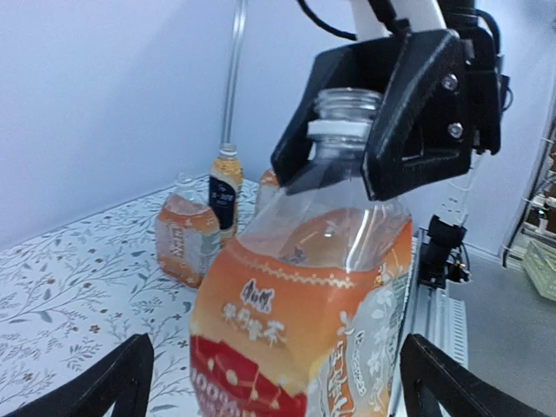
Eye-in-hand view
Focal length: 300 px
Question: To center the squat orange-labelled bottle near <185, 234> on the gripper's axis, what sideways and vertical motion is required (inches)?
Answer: left 5.4 inches, down 5.4 inches

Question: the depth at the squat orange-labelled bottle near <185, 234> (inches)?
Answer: approx. 16.9 inches

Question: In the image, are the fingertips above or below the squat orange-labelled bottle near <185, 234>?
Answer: below

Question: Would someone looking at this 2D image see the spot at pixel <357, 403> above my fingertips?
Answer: no

